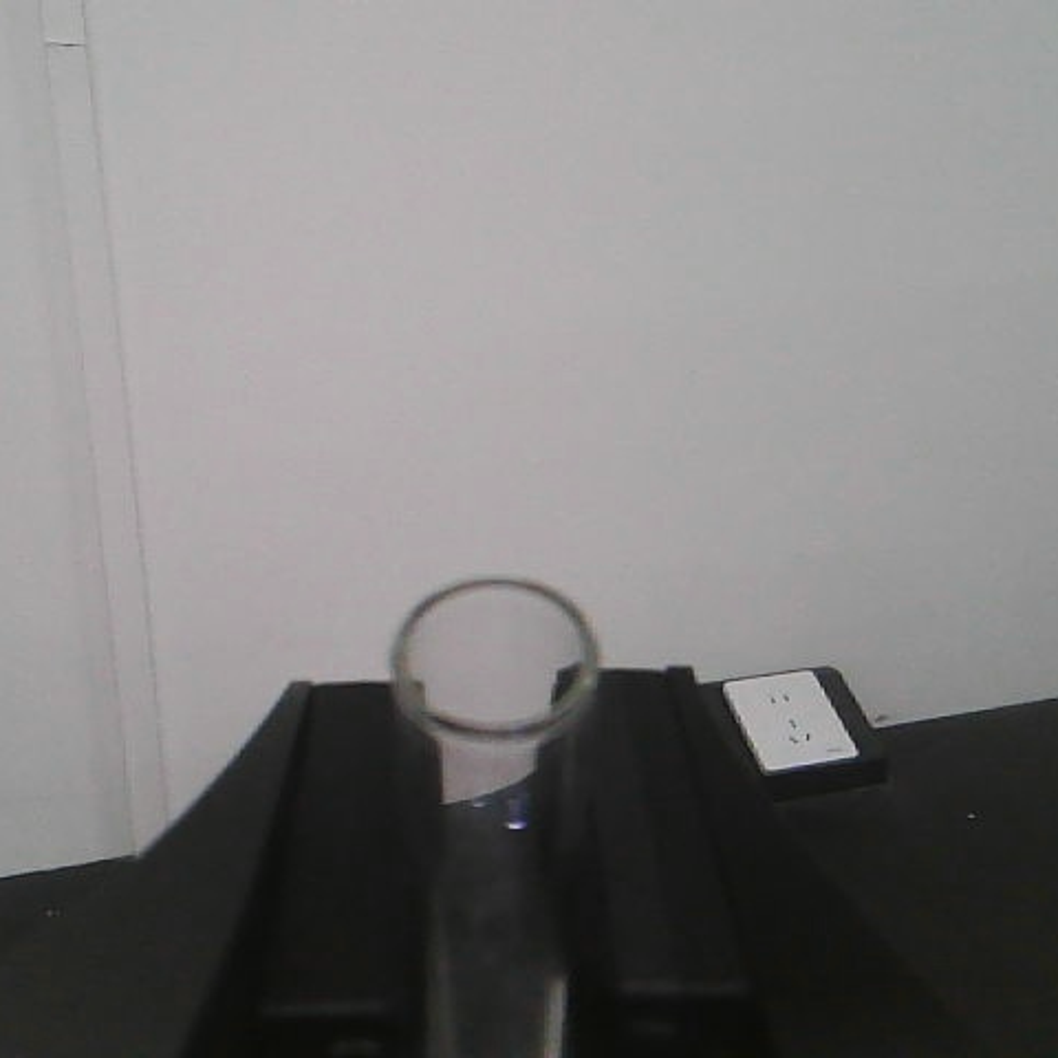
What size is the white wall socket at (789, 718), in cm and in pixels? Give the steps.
Real size ~ 8.4 cm
Opposite edges: (768, 675), (812, 766)
Apparent size = sqrt((812 - 768)**2 + (766 - 675)**2) = 101 px
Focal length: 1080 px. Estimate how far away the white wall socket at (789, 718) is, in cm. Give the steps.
Depth = focal length * real size / apparent size = 1080 * 8.4 / 101 = 89.8 cm
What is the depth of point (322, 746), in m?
0.107
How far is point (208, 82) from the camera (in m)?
0.717
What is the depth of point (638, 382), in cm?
85.0
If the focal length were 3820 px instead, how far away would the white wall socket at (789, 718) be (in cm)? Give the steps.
Depth = focal length * real size / apparent size = 3820 * 8.4 / 101 = 317.7 cm
